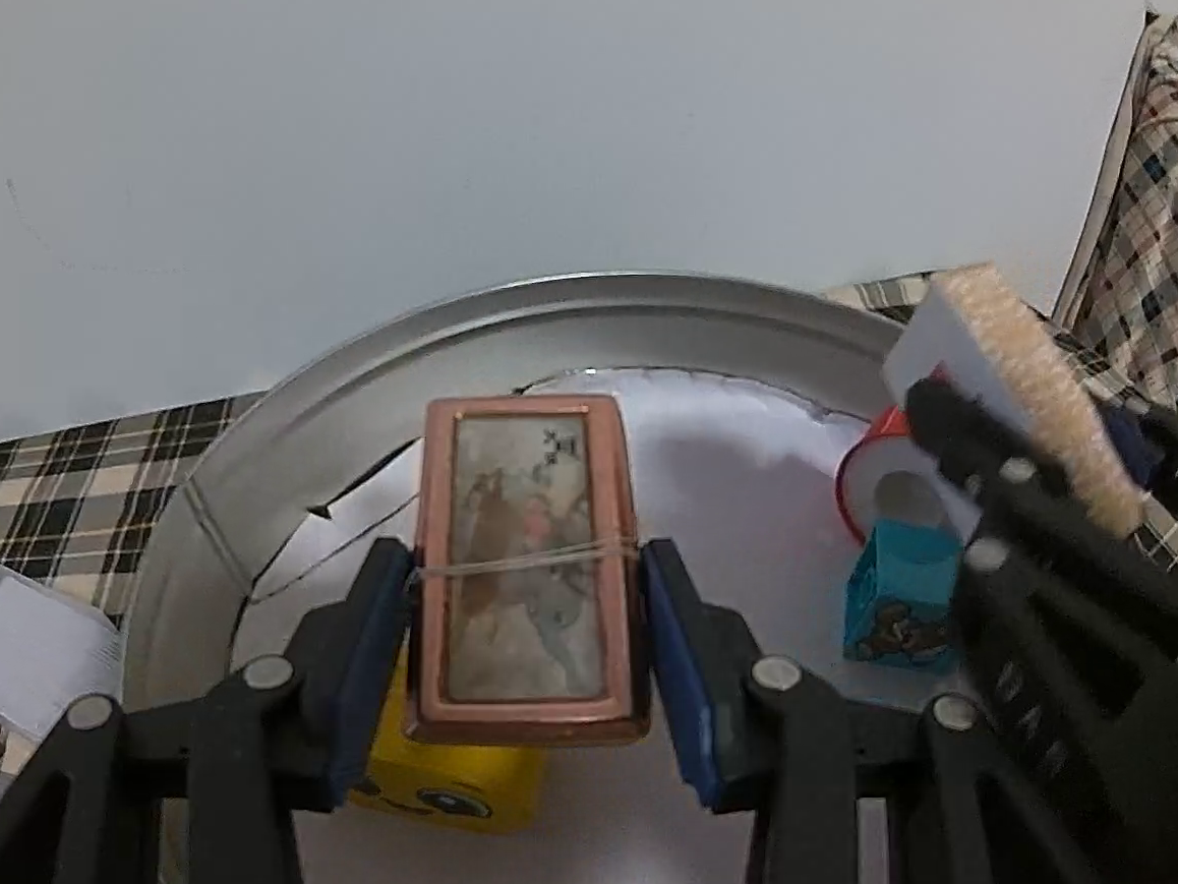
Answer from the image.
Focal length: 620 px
Scanning this photo from bottom to top, which do you reach first, the yellow cube at column 480, row 788 or the brown bar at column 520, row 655?
the yellow cube

If this photo were flipped upside down, would the brown bar appear above the yellow cube at column 480, row 788?
no

